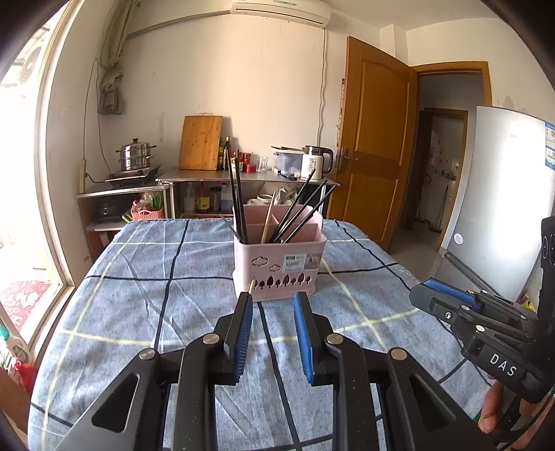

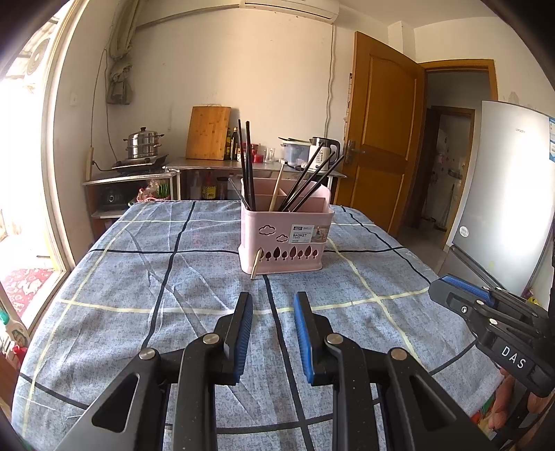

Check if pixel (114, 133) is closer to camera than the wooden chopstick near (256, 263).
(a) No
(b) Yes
a
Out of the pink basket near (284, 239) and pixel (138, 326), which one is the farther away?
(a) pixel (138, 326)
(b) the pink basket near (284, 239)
b
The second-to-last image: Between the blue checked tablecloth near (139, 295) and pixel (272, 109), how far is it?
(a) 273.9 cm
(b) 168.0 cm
b
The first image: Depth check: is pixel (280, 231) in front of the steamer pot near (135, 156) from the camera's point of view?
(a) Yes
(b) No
a
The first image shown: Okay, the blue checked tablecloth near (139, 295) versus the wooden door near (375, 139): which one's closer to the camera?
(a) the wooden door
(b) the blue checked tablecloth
b
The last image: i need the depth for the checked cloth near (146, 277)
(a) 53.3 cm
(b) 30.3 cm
b
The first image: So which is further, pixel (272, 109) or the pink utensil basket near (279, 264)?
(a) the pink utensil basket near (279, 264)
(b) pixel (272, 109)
b
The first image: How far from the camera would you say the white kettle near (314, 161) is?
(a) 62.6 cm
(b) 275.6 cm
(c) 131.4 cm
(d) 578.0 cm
c
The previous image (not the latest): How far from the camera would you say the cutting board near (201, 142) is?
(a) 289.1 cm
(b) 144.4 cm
b
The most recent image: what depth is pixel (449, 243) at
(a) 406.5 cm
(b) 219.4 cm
b
